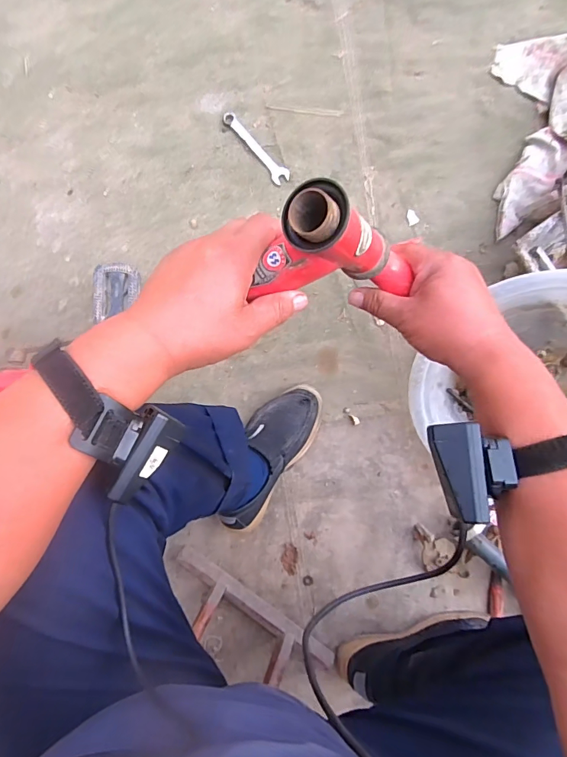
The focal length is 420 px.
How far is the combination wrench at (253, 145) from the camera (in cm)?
73.2
